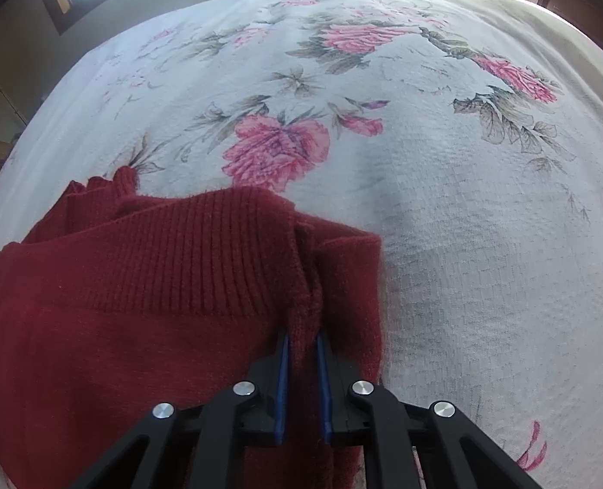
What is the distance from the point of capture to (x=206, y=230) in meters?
0.134

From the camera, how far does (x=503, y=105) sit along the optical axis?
16.6 centimetres

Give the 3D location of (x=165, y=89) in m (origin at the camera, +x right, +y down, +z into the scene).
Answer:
(-0.190, -0.223, 0.290)

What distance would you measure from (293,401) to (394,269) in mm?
74

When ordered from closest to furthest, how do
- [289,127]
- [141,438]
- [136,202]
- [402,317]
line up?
[141,438] → [402,317] → [136,202] → [289,127]

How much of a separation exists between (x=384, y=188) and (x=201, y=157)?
0.466 feet

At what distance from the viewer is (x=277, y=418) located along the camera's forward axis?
0.062 metres

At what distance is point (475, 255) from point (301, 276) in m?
0.088

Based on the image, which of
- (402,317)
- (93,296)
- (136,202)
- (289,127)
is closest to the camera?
(402,317)

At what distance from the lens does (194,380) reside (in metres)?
0.101

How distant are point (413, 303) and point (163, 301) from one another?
12.2 centimetres

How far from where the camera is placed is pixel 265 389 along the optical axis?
0.072m

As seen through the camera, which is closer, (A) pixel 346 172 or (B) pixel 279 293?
(B) pixel 279 293

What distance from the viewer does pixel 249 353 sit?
0.338 ft

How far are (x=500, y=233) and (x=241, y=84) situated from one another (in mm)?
274

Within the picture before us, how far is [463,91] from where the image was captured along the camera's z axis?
179 mm

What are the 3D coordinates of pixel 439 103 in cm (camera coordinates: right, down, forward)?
(11.0, -11.7, 17.3)

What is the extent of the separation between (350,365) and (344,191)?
9.7 centimetres

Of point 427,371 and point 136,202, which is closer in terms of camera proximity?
point 427,371

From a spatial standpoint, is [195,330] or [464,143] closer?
[195,330]

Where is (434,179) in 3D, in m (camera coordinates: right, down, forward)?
(0.077, -0.039, 0.138)

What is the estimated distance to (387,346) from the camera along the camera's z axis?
0.341 ft

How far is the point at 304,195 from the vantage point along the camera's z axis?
152 mm
